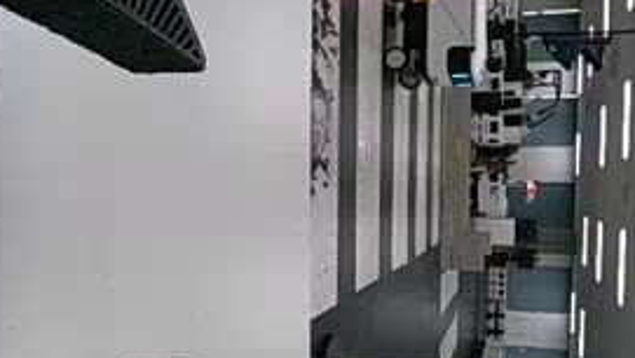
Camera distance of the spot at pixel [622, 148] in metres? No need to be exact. 7.7
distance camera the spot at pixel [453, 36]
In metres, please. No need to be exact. 3.6
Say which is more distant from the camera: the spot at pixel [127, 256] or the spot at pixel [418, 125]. spot at pixel [418, 125]
